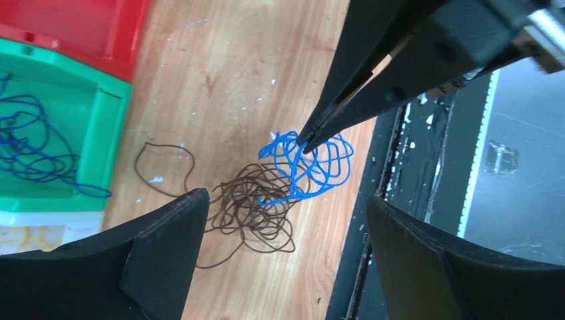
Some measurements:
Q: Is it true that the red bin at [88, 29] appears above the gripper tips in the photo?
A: yes
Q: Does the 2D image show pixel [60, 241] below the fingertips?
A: yes
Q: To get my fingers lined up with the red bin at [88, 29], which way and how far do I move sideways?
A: left by 203 millimetres
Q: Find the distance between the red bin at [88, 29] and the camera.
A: 286 millimetres
